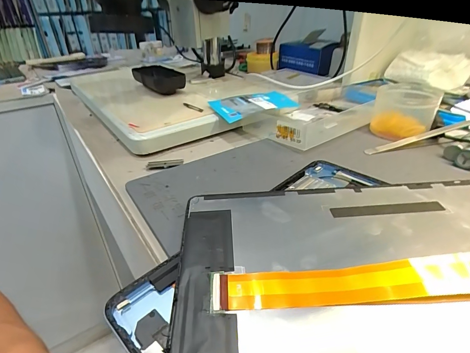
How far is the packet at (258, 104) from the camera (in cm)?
37.9
